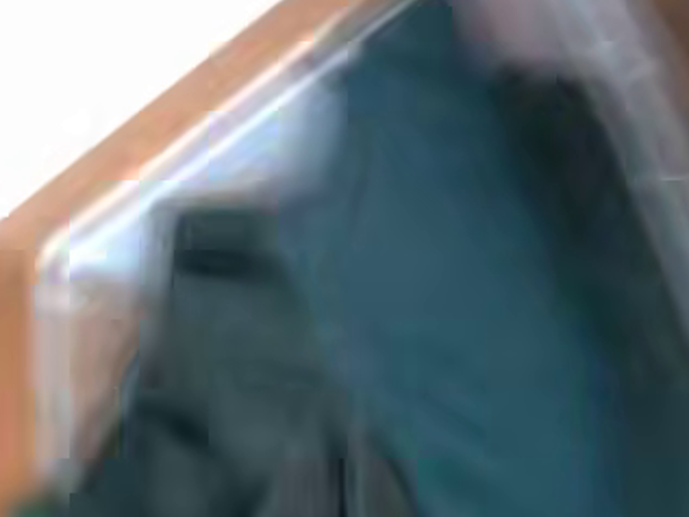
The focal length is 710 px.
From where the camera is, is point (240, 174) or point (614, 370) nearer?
point (614, 370)

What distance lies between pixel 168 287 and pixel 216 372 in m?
0.05

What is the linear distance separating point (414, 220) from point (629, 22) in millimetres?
204

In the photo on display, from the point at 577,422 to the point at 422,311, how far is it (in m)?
0.06

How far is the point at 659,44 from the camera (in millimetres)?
349

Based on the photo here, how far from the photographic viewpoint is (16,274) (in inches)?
31.68

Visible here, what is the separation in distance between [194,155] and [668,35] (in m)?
0.25

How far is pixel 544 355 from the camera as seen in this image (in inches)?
8.31

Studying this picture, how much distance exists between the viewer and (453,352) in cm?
22.7

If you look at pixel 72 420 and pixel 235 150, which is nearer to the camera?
pixel 235 150

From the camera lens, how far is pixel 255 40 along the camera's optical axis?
0.57m

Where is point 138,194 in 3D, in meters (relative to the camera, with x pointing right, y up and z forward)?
(-0.118, 0.037, 0.403)

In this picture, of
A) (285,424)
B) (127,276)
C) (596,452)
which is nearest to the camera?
(596,452)

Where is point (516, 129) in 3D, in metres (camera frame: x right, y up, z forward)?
(0.058, 0.044, 0.237)

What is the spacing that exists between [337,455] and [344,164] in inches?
7.57

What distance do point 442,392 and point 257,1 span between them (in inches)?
17.54

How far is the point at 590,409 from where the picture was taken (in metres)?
0.20

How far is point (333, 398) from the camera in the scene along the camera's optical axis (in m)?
0.33

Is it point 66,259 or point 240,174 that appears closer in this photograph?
point 240,174

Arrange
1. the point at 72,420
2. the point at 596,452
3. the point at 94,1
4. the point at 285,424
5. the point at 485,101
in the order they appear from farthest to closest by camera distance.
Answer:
the point at 94,1
the point at 72,420
the point at 285,424
the point at 485,101
the point at 596,452

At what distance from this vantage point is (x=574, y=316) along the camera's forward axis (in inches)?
8.35

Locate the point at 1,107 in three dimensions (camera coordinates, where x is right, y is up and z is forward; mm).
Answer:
(-348, 153, 703)

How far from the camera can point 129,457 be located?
40.0 centimetres
